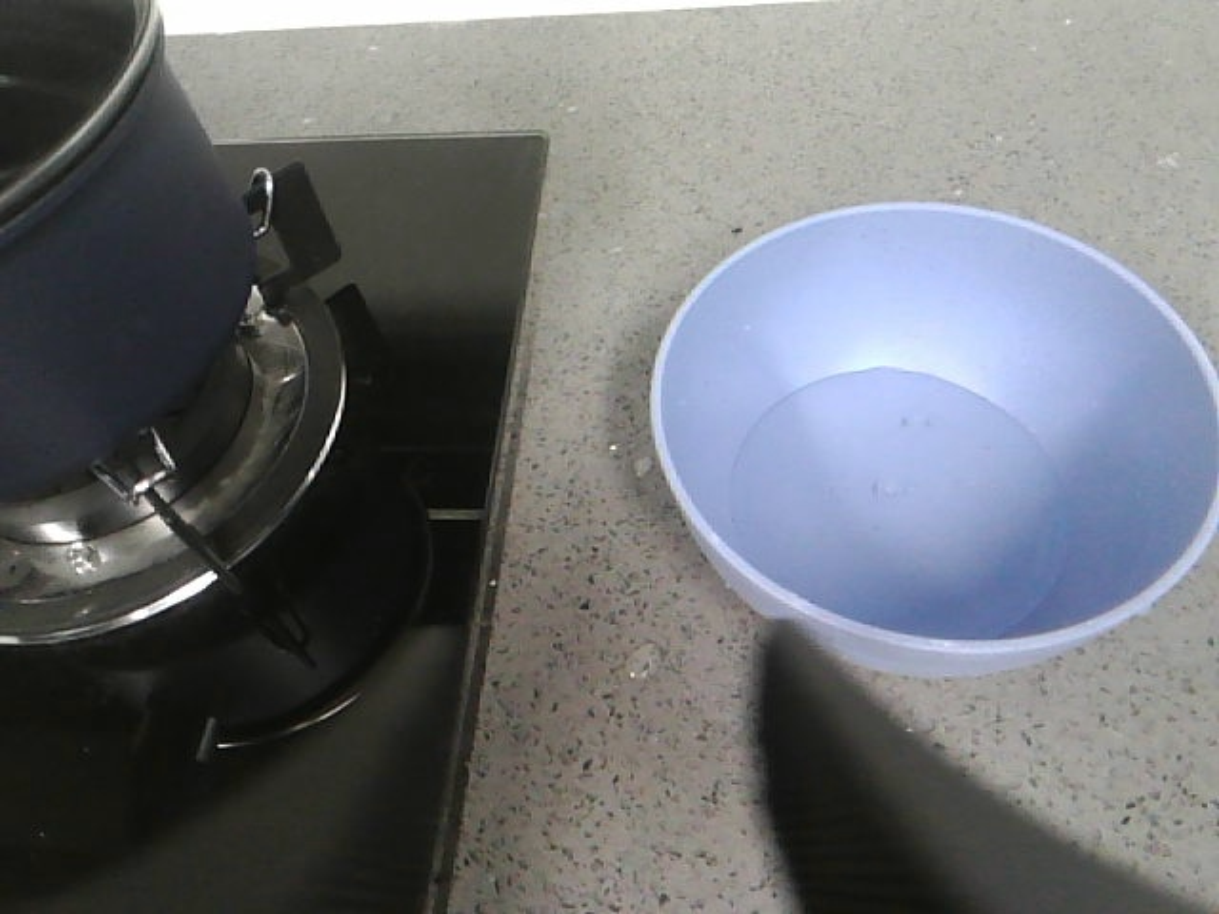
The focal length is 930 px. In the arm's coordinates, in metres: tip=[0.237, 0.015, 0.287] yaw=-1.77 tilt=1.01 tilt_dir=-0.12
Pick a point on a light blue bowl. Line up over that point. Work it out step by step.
Light blue bowl: at (938, 423)
Where the gripper would land: below the image
Gap right in the image ≈ 0.092 m
Gap up in the image ≈ 0.148 m
Image right, in the arm's axes = (cos(yaw), sin(yaw)) = (cos(-1.77), sin(-1.77)) = (-0.198, -0.980)
Image up, in the arm's axes = (-sin(yaw), cos(yaw)) = (0.980, -0.198)
Move = gap right × image right + gap up × image up = 0.092 × (-0.198, -0.980) + 0.148 × (0.980, -0.198) = (0.127, -0.119) m
Target = tip + move = (0.237, 0.015) + (0.127, -0.119) = (0.364, -0.104) m
Length of the move = √(0.127² + (-0.119)²) = 0.174 m
Lined up already (within 0.02 m)? 0.174 ≥ 0.02, so no
